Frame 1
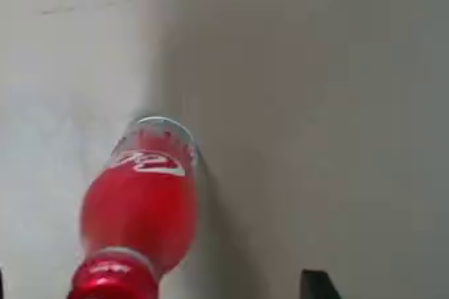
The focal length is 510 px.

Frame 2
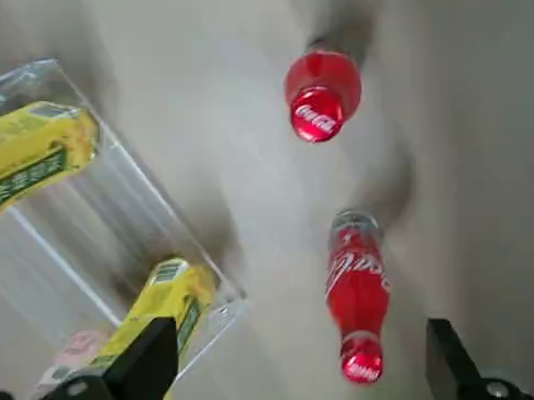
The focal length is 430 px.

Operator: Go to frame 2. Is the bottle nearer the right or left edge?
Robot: right
